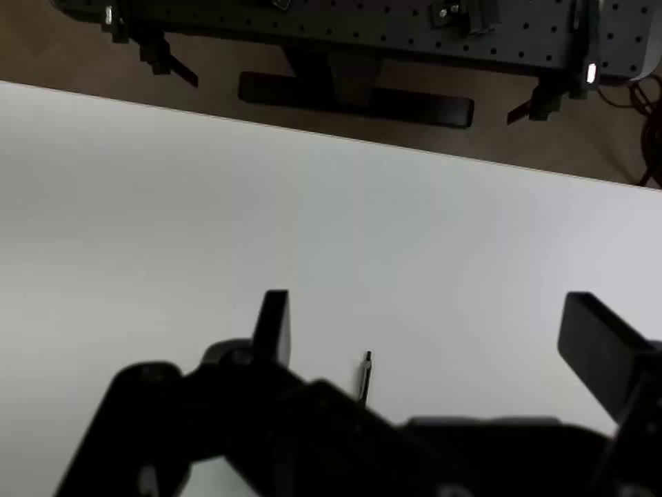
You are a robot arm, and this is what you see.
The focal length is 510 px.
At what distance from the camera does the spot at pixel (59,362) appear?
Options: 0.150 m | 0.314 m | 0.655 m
0.655 m
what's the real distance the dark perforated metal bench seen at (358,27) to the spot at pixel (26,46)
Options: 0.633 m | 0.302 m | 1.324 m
1.324 m
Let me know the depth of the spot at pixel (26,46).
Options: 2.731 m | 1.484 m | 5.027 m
1.484 m
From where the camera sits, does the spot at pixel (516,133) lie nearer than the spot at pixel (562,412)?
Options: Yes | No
No
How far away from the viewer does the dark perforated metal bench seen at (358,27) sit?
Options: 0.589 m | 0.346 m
0.589 m
